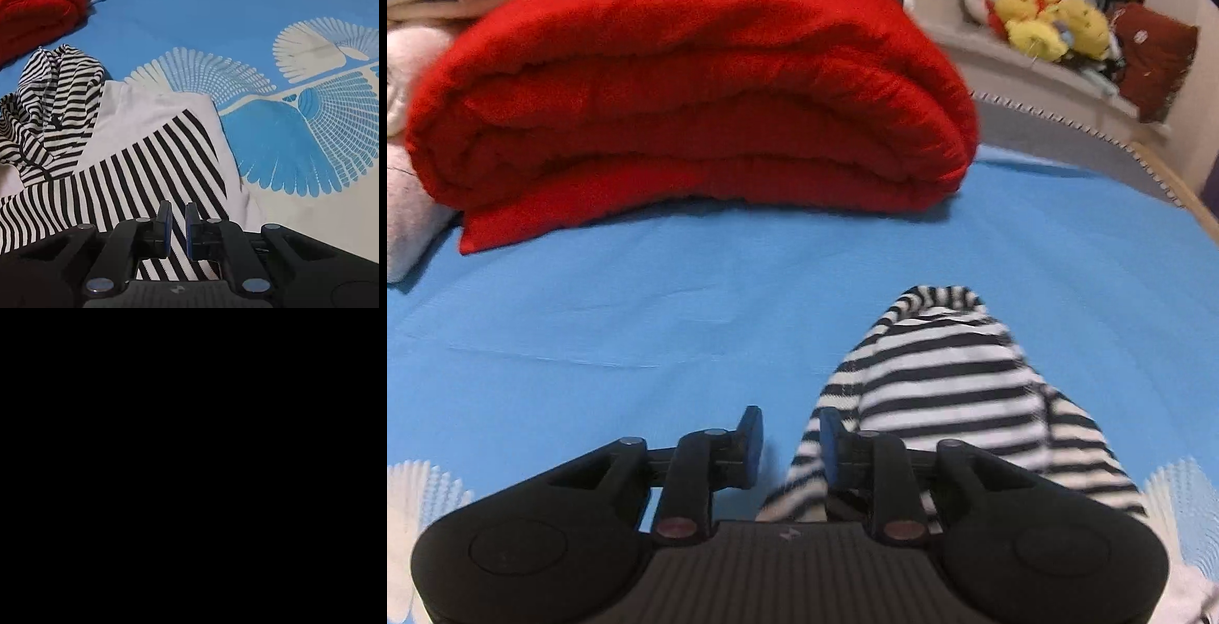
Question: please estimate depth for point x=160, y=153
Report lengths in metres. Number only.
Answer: 0.322

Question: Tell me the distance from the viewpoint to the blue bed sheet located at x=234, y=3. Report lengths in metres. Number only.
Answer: 0.517

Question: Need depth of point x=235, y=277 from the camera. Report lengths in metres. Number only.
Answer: 0.062

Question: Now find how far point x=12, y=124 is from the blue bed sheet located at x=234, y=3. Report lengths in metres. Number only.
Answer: 0.514

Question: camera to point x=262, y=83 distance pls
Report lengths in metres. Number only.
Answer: 0.366

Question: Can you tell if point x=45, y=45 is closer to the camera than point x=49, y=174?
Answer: No.

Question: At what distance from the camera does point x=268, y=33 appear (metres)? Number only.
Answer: 0.433

